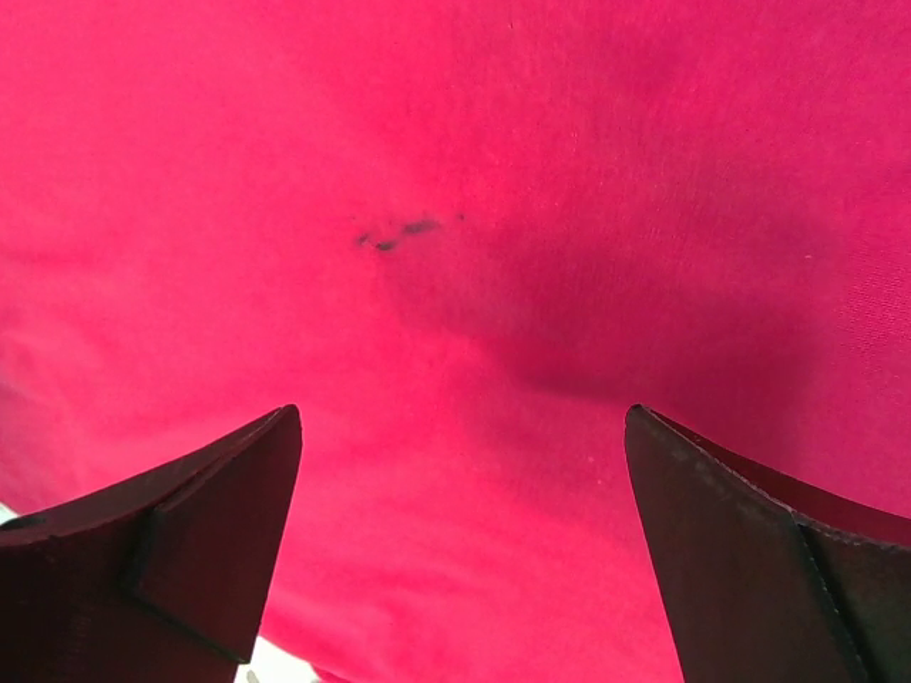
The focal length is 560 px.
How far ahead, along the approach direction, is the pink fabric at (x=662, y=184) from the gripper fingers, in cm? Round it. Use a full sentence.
Along the gripper's pointing direction, the pink fabric at (x=662, y=184) lies ahead of the fingertips by 4 cm.
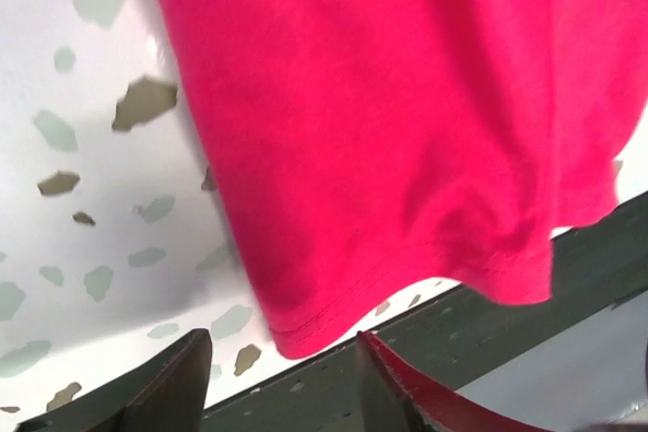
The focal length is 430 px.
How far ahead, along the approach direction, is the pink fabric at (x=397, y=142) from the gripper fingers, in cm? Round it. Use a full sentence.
Along the gripper's pointing direction, the pink fabric at (x=397, y=142) lies ahead of the fingertips by 5 cm.
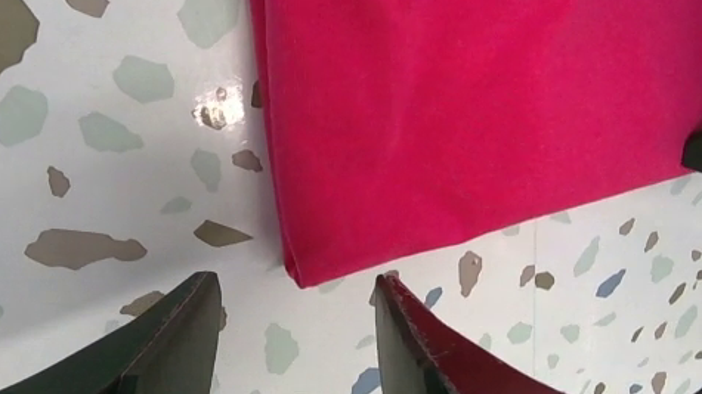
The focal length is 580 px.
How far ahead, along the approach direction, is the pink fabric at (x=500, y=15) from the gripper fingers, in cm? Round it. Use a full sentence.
Along the gripper's pointing direction, the pink fabric at (x=500, y=15) lies ahead of the fingertips by 8 cm.
